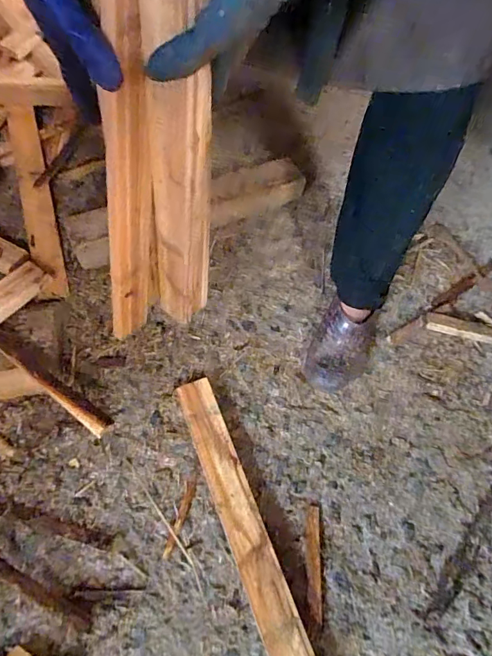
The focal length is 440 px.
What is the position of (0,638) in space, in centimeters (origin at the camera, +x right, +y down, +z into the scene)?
(-29.6, 37.2, 52.1)

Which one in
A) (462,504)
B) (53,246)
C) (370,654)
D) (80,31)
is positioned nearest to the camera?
(80,31)

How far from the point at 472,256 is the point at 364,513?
20.30 inches

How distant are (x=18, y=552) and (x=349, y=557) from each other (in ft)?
1.430

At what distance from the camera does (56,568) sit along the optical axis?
1.835 feet

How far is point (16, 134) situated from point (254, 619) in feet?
2.928

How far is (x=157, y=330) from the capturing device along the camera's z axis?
0.727 m

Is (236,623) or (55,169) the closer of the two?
(236,623)

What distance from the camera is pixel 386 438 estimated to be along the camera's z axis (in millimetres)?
680

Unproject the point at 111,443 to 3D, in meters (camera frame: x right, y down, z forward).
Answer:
(-0.198, 0.168, 0.635)

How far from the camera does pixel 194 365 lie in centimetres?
70.6

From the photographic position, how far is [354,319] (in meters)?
0.695

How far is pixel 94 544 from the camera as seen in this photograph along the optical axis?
1.874 feet

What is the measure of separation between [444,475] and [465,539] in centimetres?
8.5

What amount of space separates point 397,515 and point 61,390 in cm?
49.9

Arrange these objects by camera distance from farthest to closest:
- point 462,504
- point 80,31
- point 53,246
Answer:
point 53,246 → point 462,504 → point 80,31

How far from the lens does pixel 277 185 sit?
82.5 cm

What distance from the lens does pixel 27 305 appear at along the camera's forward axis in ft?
2.219

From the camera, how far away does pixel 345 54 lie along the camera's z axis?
423mm

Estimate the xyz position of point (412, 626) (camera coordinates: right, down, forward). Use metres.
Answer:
(0.205, 0.371, 0.562)

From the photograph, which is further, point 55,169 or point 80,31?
point 55,169

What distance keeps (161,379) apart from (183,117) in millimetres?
411

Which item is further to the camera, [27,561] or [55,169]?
[55,169]
